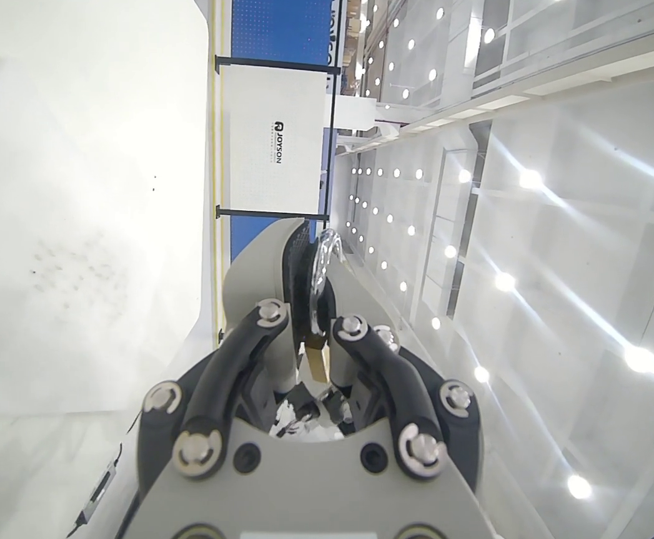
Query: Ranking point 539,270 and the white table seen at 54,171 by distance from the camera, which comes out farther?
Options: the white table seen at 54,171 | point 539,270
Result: point 539,270
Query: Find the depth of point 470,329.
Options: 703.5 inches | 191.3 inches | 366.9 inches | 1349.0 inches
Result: 366.9 inches
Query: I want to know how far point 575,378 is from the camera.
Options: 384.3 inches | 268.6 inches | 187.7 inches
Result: 268.6 inches
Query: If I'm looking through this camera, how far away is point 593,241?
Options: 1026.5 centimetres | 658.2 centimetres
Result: 658.2 centimetres
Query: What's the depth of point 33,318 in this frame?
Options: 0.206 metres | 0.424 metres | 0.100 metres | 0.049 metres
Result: 0.206 metres
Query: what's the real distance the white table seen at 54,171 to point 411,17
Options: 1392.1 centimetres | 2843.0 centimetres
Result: 1392.1 centimetres
